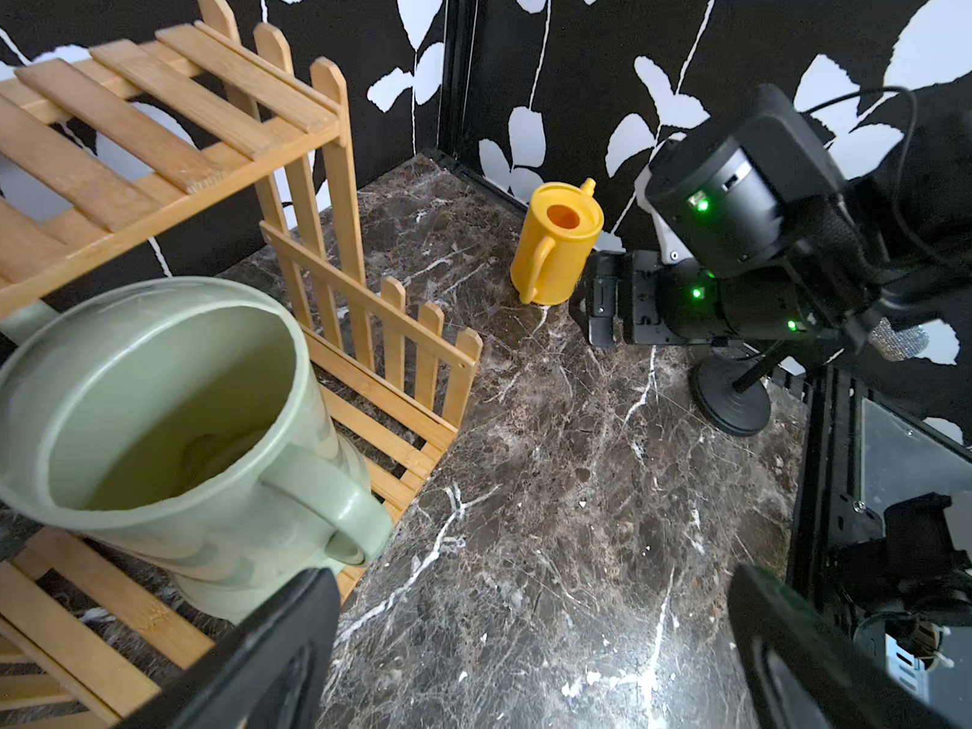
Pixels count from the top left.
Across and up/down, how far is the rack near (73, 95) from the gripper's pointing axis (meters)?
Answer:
Left: 0.201 m / up: 0.102 m.
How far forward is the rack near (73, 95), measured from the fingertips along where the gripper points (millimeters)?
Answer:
145 mm.
